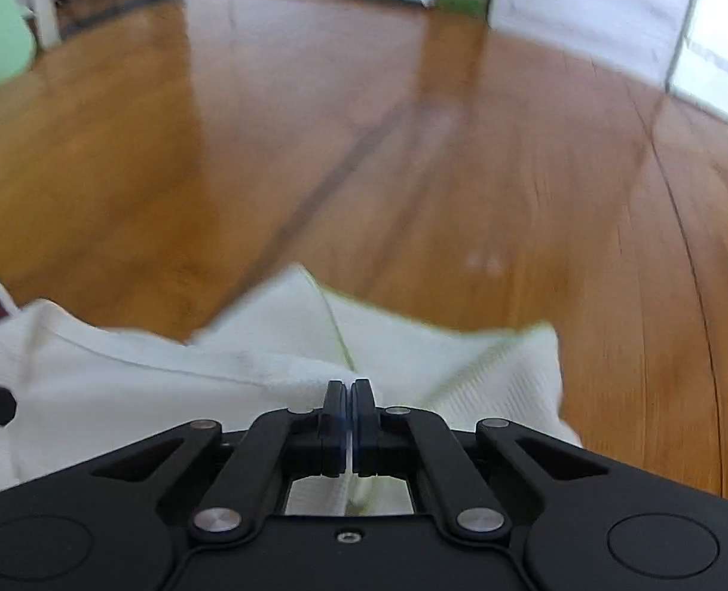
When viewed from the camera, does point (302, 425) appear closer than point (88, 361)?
Yes

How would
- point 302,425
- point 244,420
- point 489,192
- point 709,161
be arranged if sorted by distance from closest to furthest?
1. point 302,425
2. point 244,420
3. point 489,192
4. point 709,161

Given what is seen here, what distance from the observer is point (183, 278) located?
29.4 centimetres

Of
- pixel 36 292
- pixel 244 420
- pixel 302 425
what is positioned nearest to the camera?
pixel 302 425

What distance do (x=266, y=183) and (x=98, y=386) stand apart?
0.230 metres

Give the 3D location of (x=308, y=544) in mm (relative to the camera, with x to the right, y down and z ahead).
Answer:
(-7, 33, 53)

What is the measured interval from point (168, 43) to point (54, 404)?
730 millimetres

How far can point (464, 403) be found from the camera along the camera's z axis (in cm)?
19.3

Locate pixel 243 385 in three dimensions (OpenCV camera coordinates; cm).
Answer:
(-5.6, 4.2, 20.0)

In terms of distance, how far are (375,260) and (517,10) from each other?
868 mm

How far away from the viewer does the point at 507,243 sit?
1.129 ft

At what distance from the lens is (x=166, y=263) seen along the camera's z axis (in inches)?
11.89

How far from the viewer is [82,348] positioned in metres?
0.229

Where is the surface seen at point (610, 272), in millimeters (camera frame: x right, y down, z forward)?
(206, -18, 331)

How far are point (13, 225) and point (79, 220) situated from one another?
0.082 m

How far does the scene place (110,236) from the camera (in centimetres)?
31.8

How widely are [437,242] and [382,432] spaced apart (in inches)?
9.94

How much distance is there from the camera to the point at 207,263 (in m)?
0.305

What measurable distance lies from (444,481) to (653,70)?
1.088 metres

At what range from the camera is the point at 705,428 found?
0.772 feet

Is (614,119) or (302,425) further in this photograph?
(614,119)

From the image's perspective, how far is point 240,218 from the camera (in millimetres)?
341

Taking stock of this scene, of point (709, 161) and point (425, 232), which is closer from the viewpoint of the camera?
point (425, 232)
